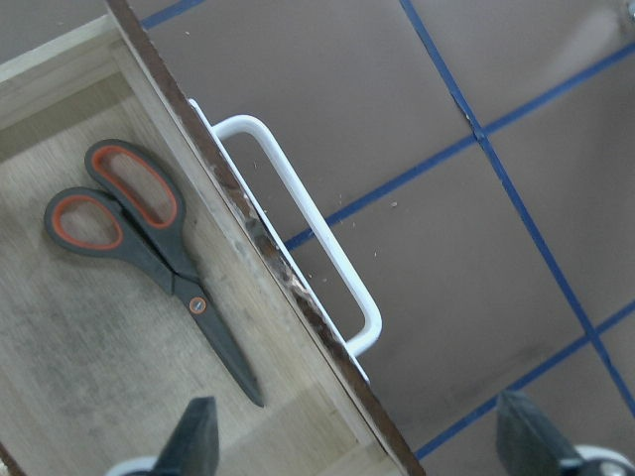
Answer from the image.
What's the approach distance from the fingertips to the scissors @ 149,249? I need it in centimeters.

The along-axis distance from the fingertips to the scissors @ 149,249 works out to 13.2 centimeters.

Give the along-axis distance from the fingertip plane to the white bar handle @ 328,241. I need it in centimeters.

The forward offset of the white bar handle @ 328,241 from the gripper's fingertips along the approach axis is 13.4 centimeters.

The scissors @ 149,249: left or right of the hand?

Relative to the gripper, the scissors @ 149,249 is on the left.

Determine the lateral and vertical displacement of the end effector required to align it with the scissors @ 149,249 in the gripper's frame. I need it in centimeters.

To line the gripper up with the scissors @ 149,249 in its own frame, it should move 12.0 centimeters to the left and 3.8 centimeters up.

